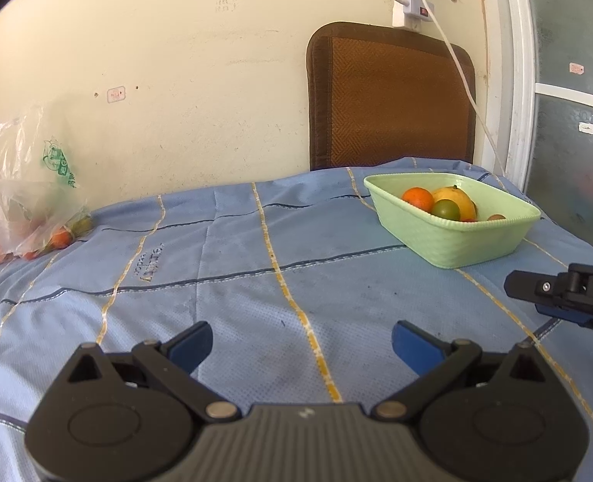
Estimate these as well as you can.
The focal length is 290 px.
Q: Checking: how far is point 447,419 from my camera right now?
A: 48 millimetres
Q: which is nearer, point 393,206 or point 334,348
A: point 334,348
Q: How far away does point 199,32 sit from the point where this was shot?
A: 345 millimetres
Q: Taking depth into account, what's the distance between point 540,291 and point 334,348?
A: 132 millimetres
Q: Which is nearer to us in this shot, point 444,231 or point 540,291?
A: point 540,291
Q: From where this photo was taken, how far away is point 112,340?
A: 170 millimetres
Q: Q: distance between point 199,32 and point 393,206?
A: 394 millimetres
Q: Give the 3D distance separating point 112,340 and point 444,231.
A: 270 millimetres
